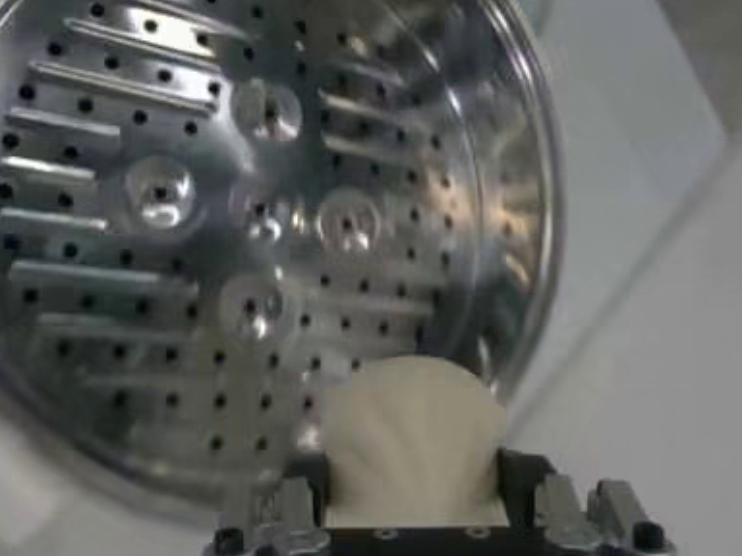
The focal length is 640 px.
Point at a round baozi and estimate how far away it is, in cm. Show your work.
Position in the image: (414, 439)
Endpoints: (325, 442), (499, 442)
Span in pixels = 499 − 325 = 174 px
Physical span ≈ 6.2 cm
Depth = focal length × physical span / span in pixels = 640 × 6.2 / 174 = 22.8 cm
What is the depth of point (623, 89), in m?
0.665
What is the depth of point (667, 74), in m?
0.694
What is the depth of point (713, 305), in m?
0.574
